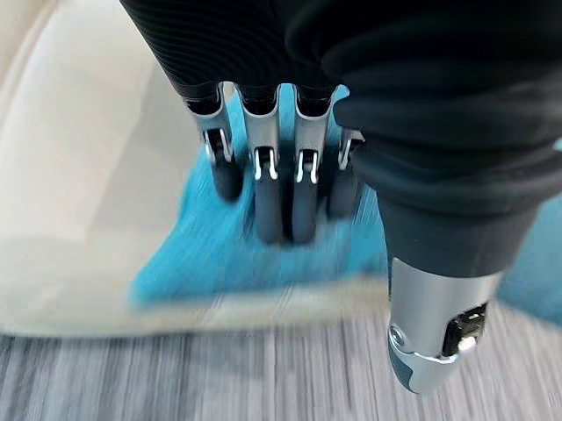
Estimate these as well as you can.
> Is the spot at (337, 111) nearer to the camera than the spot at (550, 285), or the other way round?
The spot at (337, 111) is nearer the lens.
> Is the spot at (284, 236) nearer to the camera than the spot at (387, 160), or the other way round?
The spot at (387, 160) is nearer the lens.
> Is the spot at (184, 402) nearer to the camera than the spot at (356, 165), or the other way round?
The spot at (356, 165) is nearer the lens.
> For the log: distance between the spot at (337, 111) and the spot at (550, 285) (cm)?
Roughly 20.3 cm.
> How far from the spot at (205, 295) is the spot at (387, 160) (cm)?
That's roughly 11.4 cm.
